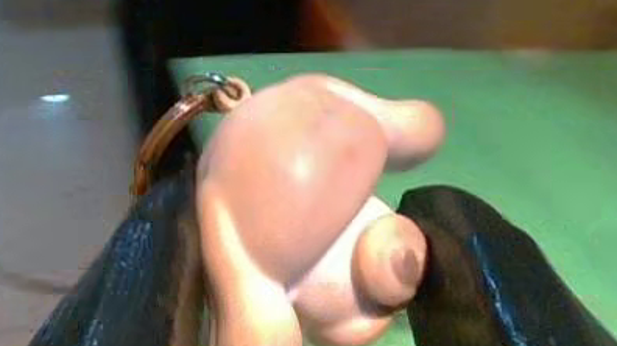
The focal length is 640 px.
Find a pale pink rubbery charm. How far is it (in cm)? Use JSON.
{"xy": [299, 225], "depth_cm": 8.3}
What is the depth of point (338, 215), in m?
0.085
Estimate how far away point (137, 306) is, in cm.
6.6
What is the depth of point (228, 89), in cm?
10.9
